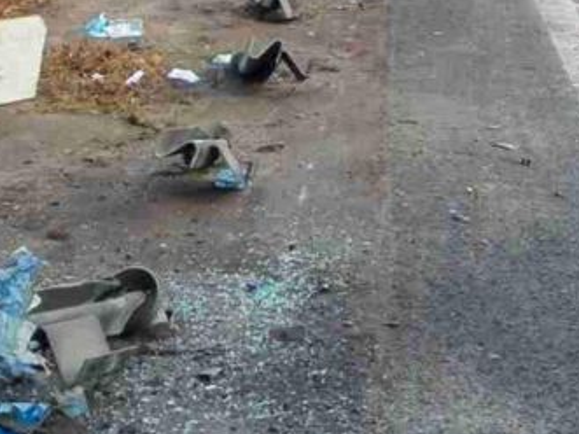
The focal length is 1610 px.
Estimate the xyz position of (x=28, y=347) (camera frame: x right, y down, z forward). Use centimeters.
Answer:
(-70, 35, 433)

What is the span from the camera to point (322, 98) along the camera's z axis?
7873 mm

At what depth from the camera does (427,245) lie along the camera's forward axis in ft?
18.6

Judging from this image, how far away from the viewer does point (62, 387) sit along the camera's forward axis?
4222 mm

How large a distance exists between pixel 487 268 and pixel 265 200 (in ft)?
3.51

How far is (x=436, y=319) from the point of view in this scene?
4976mm

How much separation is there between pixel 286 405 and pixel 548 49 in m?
5.25

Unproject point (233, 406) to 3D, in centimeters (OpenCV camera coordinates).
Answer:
(-15, 50, 429)

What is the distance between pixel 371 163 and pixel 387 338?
1972mm

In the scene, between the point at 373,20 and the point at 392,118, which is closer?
the point at 392,118

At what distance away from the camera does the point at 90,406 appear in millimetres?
4262

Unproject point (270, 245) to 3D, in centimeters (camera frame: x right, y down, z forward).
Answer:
(-7, 10, 562)

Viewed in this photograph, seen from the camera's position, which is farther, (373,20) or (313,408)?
(373,20)

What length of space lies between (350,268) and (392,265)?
15 centimetres

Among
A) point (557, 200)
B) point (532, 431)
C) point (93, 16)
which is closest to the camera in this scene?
point (532, 431)

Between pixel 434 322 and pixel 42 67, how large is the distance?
391cm

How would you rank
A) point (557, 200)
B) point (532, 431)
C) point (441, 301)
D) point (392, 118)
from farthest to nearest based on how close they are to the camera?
point (392, 118), point (557, 200), point (441, 301), point (532, 431)

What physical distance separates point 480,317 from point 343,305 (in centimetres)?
42

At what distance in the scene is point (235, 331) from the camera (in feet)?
15.8

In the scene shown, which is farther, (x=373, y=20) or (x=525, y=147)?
(x=373, y=20)

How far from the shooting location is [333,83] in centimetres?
821

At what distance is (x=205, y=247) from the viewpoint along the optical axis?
5588 millimetres

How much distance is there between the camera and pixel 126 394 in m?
4.36
